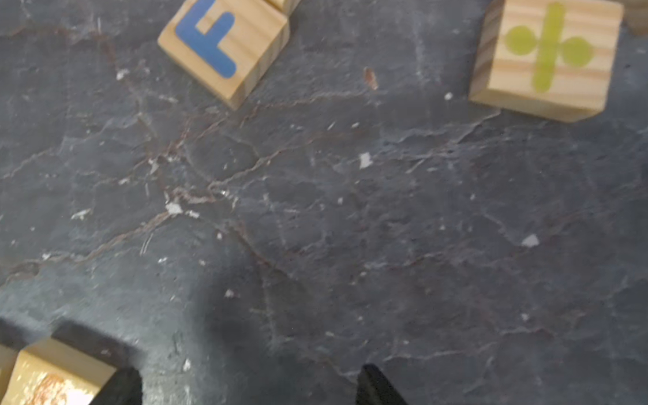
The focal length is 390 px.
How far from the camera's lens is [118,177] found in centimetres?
12.3

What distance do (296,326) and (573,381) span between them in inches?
3.16

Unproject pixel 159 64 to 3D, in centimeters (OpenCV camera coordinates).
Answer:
(-5.8, -4.5, 12.5)

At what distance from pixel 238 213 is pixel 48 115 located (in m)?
0.077

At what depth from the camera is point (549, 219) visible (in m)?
0.132

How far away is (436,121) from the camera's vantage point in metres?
0.131

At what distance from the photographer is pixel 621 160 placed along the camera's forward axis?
0.441 ft

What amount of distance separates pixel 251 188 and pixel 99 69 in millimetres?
68

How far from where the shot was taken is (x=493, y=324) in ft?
0.427

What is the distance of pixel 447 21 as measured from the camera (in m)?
0.132

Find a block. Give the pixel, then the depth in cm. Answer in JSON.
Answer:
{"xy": [47, 404], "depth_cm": 10.6}

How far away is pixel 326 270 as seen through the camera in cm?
12.7

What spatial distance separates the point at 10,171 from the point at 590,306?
7.54 inches

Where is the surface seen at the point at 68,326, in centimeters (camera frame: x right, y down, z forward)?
(-8.7, 4.0, 12.0)

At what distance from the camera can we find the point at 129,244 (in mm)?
123
